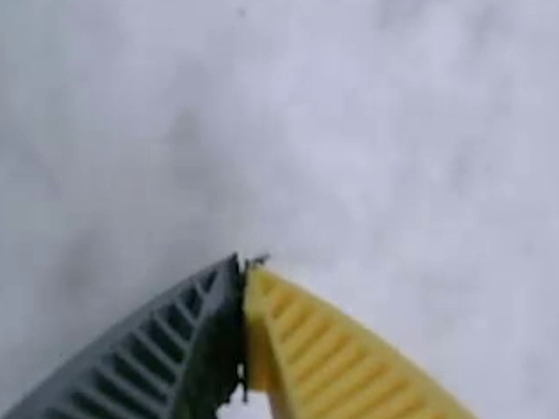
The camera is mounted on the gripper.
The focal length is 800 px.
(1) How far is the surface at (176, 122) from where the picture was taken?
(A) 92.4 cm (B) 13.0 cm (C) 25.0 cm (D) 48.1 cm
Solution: B
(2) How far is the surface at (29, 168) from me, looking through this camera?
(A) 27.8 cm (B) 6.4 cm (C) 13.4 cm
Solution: C
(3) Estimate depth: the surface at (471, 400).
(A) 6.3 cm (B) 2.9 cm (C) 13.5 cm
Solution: C
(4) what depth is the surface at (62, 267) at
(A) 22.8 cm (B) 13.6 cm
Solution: B
